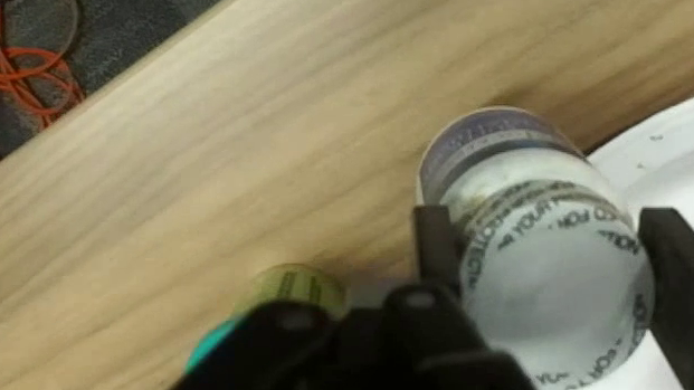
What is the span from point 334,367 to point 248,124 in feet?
0.534

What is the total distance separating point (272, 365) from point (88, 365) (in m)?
0.215

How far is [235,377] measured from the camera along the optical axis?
108 millimetres

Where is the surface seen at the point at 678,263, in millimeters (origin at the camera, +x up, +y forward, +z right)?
(-12, 142, 58)

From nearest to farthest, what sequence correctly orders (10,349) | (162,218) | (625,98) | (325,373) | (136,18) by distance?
(325,373)
(625,98)
(162,218)
(10,349)
(136,18)

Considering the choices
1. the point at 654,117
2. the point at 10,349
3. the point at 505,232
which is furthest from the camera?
the point at 10,349

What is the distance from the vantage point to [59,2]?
1.337 meters

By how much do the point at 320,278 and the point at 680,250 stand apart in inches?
6.05

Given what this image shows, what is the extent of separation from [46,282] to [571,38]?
197mm

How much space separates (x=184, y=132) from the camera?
0.898 ft

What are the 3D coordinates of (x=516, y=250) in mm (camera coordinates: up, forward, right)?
(-10, 153, 32)

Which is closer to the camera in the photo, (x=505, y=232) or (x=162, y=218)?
(x=505, y=232)

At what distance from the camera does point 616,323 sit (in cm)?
15.7

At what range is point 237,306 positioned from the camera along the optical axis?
11.36 inches

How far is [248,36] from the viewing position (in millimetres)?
262

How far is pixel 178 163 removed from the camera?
27.7 cm

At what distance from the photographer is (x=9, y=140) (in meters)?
1.420

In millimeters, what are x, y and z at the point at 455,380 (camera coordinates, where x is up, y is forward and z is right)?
(-22, 99, 13)

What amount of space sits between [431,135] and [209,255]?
87 mm

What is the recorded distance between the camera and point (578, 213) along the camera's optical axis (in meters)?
0.151

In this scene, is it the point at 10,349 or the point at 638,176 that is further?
the point at 10,349

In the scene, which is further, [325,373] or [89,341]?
[89,341]

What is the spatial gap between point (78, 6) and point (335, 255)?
1.182m
